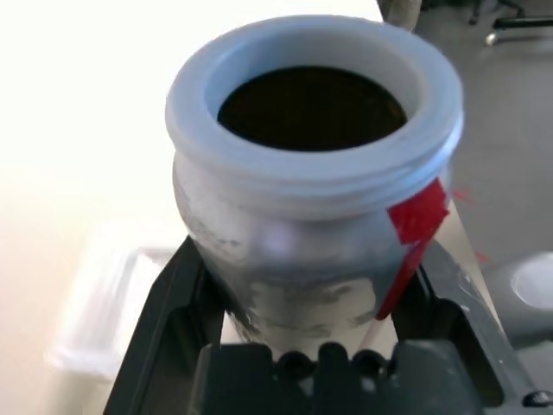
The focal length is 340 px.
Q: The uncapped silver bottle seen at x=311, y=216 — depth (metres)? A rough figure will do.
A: 0.06 metres
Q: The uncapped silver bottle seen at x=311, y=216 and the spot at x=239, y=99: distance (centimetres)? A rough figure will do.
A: 4 centimetres
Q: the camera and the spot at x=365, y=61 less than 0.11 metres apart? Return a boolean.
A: true
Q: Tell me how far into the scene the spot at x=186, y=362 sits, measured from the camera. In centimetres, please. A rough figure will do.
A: 8 centimetres
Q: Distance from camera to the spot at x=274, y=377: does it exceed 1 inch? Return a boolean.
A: true
